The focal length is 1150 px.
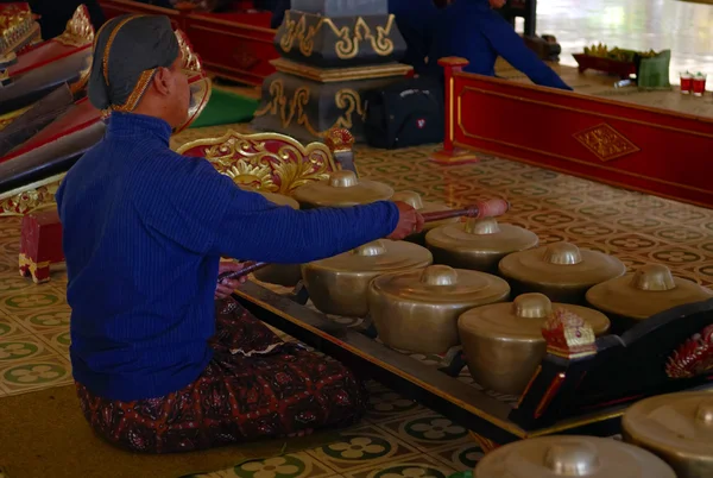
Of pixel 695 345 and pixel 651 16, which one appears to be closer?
pixel 695 345

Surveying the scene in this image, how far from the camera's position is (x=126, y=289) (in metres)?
2.10

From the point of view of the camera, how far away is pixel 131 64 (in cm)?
206

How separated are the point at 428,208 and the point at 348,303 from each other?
0.47 metres

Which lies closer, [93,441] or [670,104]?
[93,441]

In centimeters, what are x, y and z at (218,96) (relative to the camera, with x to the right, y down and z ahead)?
(-86, -89, 716)

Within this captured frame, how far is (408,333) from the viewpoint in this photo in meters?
2.22

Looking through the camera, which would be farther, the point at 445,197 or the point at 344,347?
the point at 445,197

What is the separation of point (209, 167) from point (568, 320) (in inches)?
27.3

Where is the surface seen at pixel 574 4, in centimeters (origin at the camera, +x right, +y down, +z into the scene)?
(265, -285, 1395)

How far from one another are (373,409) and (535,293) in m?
0.51

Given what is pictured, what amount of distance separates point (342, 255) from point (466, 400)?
593mm

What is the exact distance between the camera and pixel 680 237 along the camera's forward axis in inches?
155

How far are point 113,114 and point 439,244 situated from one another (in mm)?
815

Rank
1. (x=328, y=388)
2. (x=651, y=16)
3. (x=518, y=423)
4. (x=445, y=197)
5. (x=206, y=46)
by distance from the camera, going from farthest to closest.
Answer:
(x=651, y=16) > (x=206, y=46) > (x=445, y=197) > (x=328, y=388) > (x=518, y=423)

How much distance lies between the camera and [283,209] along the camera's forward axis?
2.06 m

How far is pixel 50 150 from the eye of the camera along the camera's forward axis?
13.4 feet

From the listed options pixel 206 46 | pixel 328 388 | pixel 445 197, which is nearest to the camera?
pixel 328 388

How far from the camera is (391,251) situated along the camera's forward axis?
101 inches

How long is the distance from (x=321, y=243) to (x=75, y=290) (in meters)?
0.49

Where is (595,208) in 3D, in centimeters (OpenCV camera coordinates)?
(92, -12, 440)

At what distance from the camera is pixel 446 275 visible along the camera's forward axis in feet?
7.47

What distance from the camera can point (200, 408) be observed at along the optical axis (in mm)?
2219
